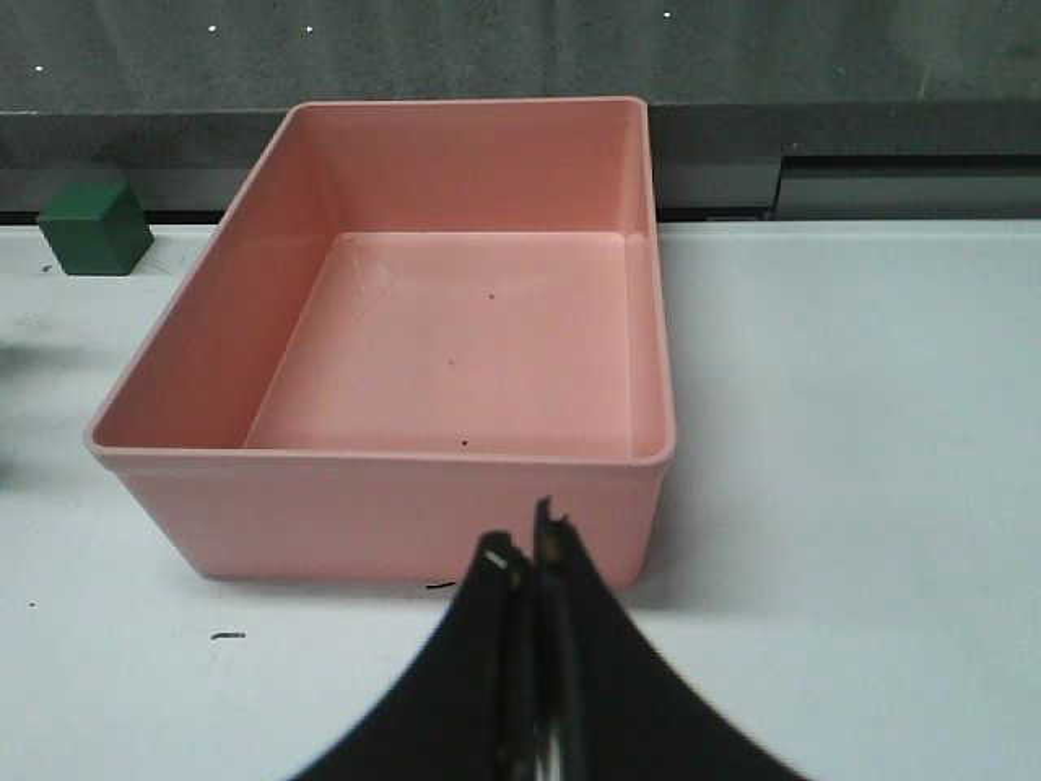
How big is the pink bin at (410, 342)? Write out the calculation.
Actual span ≈ 23.3 cm
Opposite edges: (145, 341), (666, 341)
Span in pixels = 666 − 145 = 521 px
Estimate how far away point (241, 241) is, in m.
0.450
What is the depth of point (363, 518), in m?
0.340
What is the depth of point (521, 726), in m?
0.076
